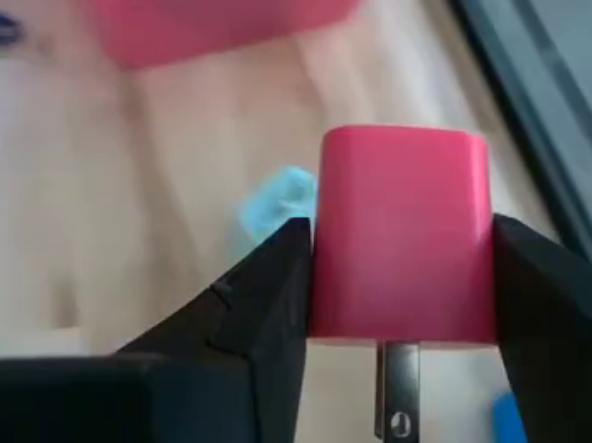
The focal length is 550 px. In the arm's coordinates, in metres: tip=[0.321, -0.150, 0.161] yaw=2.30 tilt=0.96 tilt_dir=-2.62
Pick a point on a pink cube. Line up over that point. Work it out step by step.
Pink cube: pixel (400, 233)
Going straight down, the gripper lands at: (410, 251)
Gap right in the picture ≈ -0.008 m
Gap up in the picture ≈ -0.004 m
Picture right, in the arm's axes = (cos(yaw), sin(yaw)) = (cos(2.30), sin(2.30)) = (-0.666, 0.746)
Picture up, in the arm's axes = (-sin(yaw), cos(yaw)) = (-0.746, -0.666)
Move = gap right * picture right + gap up * picture up = -0.008 * (-0.666, 0.746) + (-0.004) * (-0.746, -0.666) = (0.008, -0.003) m
New position = tip + move = (0.321, -0.150) + (0.008, -0.003) = (0.329, -0.153) m
Distance to move = sqrt(0.008^2 + (-0.003)^2) = 0.009 m
Lined up to begin with (within 0.02 m)? 0.009 < 0.02, so yes
